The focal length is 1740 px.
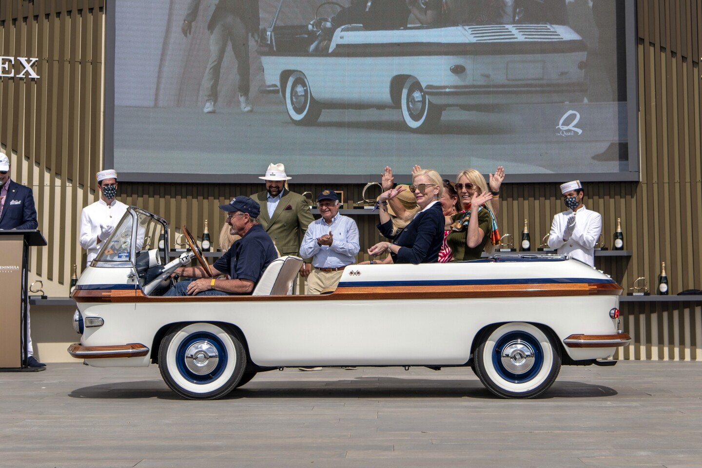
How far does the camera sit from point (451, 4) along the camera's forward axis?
21.4 meters

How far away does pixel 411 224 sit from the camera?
13242 millimetres

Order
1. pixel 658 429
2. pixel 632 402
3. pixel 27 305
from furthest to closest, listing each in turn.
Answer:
1. pixel 27 305
2. pixel 632 402
3. pixel 658 429

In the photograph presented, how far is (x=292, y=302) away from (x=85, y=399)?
1913 mm

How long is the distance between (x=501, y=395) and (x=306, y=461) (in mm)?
4672

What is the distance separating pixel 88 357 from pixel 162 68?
360 inches

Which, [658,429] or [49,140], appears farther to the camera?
[49,140]

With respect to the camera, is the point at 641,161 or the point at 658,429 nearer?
the point at 658,429

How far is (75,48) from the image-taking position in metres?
21.5

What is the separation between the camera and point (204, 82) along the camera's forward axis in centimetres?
2152

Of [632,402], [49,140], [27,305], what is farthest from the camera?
[49,140]

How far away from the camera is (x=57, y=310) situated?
834 inches

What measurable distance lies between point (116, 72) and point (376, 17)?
329 centimetres

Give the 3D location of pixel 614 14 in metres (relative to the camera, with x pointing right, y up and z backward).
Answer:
(3.23, 2.69, -21.30)

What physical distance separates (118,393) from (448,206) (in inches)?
127

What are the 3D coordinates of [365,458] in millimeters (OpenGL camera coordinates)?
(73, -1103, -8516)

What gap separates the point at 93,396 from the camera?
45.6ft

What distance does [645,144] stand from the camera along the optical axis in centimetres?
2114

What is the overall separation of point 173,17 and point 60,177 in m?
2.43

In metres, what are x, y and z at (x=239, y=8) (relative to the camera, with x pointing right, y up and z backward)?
(-1.39, 2.81, -21.62)

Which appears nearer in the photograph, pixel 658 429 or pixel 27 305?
pixel 658 429

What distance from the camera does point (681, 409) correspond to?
12.0m

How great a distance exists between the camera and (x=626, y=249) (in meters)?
21.0
